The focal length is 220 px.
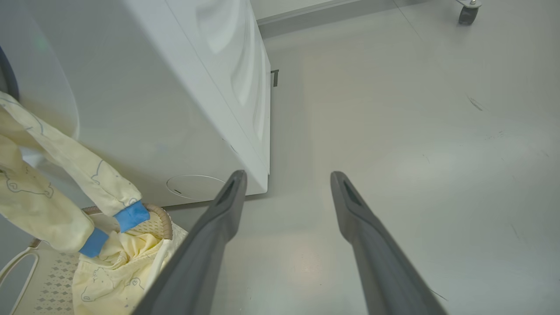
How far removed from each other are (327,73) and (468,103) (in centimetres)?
35.0

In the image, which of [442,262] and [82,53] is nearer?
[82,53]

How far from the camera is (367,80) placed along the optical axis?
572 mm

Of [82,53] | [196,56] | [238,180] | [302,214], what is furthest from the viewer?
[302,214]

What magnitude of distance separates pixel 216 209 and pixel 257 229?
0.354 metres

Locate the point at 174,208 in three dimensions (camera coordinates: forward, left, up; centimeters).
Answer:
(49.1, 23.6, -11.6)

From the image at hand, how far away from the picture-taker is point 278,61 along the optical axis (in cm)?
73.2

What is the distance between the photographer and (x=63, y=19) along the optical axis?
14.7cm

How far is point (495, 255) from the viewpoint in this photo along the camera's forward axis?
0.979 ft

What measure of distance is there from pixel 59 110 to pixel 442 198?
22.37 inches

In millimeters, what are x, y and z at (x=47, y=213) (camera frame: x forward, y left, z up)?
(303, 340, -82)

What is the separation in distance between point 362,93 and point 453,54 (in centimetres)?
27.5

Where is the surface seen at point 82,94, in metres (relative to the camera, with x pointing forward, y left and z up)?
(0.204, 0.191, 0.062)

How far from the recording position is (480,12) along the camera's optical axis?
0.620m

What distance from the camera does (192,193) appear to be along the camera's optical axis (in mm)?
406

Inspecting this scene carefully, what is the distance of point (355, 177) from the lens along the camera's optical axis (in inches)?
16.80

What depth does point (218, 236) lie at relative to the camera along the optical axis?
75 millimetres

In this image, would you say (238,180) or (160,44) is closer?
(238,180)

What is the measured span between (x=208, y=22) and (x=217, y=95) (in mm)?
94

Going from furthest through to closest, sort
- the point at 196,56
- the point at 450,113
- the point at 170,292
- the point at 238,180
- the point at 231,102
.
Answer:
the point at 450,113 > the point at 231,102 > the point at 196,56 > the point at 238,180 > the point at 170,292

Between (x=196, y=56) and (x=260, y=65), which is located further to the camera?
(x=260, y=65)

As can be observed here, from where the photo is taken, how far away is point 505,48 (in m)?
0.514

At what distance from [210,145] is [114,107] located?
0.110 metres
